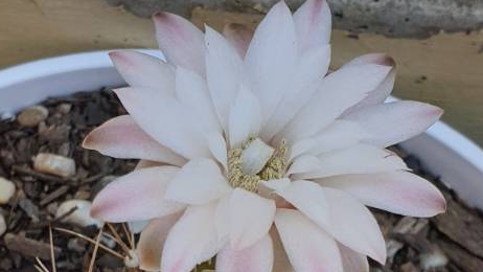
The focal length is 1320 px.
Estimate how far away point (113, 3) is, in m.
0.254
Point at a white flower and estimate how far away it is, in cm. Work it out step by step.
Location: (260, 155)
Endpoints: (94, 130), (439, 193)
Size in pixels = sqrt((439 - 94)^2 + (193 - 130)^2) = 351 px
True size ≈ 4.9 cm
Distance = focal length * true size / size in pixels = 1320 * 4.9 / 351 = 18.4 cm
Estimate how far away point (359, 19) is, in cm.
24.9
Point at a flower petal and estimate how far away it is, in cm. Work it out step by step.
Location: (392, 191)
Endpoints: (321, 179), (444, 202)
Size in pixels = sqrt((444 - 321)^2 + (202 - 179)^2) = 125 px
True size ≈ 1.8 cm
Distance = focal length * true size / size in pixels = 1320 * 1.8 / 125 = 19.0 cm
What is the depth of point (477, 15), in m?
0.245
